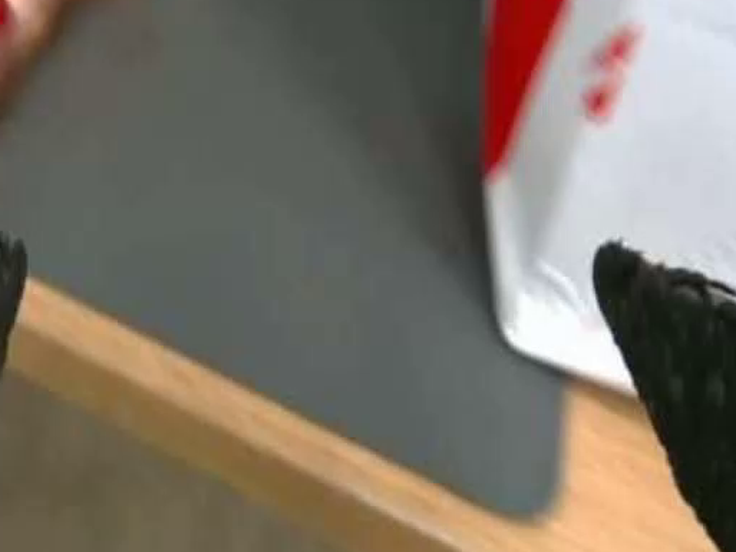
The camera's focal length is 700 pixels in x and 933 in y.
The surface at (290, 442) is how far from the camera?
Close to 21.7 centimeters.
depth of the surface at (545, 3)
Maybe 22.7 centimeters.
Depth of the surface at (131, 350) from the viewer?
Estimated at 22.4 centimeters.
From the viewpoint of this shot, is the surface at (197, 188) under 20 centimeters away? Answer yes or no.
no
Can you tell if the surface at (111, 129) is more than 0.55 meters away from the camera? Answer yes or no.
no
